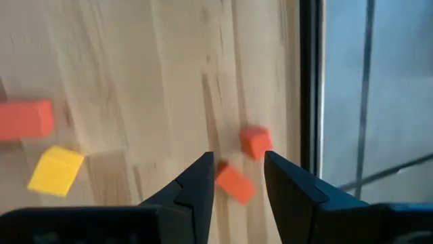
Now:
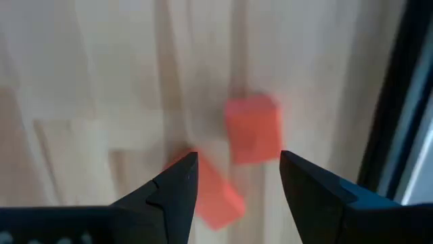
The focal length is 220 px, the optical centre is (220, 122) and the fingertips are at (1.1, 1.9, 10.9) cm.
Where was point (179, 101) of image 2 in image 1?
[216, 136]
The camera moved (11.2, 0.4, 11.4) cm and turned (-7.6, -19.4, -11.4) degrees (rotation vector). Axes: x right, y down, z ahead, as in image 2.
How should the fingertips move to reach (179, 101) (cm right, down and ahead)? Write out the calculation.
In image 1: (216, 136)
Lens distortion: small
With the camera's turn undone = (216, 136) rotated by (7.6, 19.4, 11.4) degrees = (293, 113)
Disparity in x = 293 - 179 = 114 px
Pixels from centre = 293 - 220 = 73 px
Depth = (focal length * move right - pixels from centre * move ahead) / disparity = (220 * 11.2 - 73 * 11.4) / 114 = (2464 - 832.2) / 114 = 1631.8 / 114 = 14.3 cm
Right of the camera = (x - centre x) * depth / focal length = (179 - 220) * 14.3 / 220 = -2.7 cm
Down from the camera = (y - centre y) * depth / focal length = (101 - 122) * 14.3 / 220 = -1.4 cm
From the fingertips = (right, down, depth) - fingertips = (-2.7, -1.4, 14.3) - (1.1, 1.9, 10.9) = (-3.8, -3.3, 3.4) cm
If I closed now, would that point be between the fingertips? no
